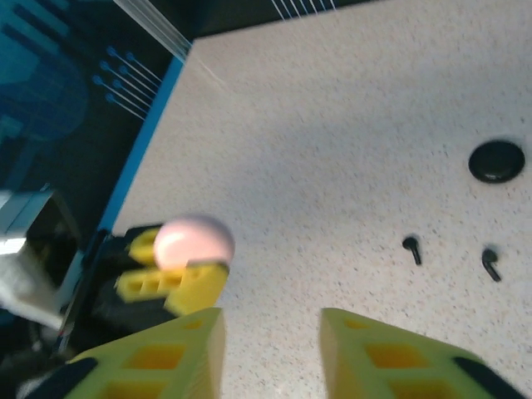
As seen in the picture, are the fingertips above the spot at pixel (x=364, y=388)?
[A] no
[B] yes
[B]
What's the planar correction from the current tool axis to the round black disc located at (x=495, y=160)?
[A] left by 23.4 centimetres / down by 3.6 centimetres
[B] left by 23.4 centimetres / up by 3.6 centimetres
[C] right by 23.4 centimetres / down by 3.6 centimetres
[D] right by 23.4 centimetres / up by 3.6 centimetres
[C]
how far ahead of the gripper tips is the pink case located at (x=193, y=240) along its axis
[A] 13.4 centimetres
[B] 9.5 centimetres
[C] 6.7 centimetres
[B]
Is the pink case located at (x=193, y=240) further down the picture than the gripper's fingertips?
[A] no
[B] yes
[A]
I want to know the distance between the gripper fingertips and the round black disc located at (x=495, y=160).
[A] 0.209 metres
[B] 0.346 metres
[B]
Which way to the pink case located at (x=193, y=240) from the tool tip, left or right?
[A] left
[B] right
[A]
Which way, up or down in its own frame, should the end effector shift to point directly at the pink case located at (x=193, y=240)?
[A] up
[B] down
[B]
